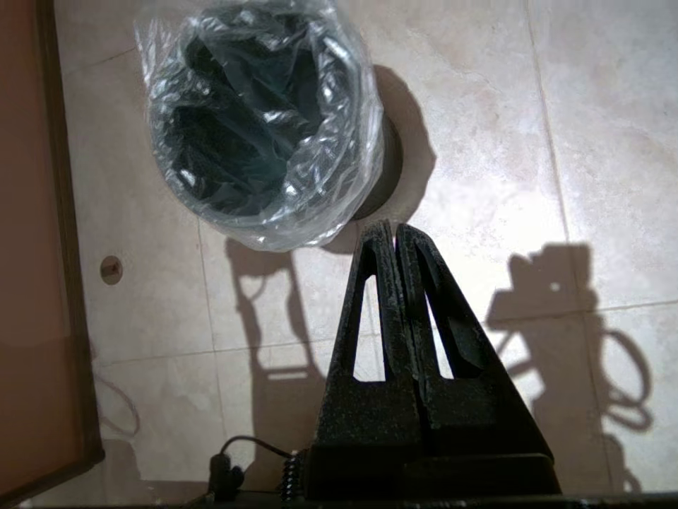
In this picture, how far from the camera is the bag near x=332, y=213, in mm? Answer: Approx. 472 mm.
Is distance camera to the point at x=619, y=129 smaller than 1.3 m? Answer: Yes.
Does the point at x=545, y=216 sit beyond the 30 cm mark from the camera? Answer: Yes.
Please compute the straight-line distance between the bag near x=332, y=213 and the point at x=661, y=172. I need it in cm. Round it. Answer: Approx. 44 cm.
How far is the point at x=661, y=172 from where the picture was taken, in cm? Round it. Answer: Approx. 57 cm.
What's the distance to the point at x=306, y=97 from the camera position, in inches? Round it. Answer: Approx. 22 in.
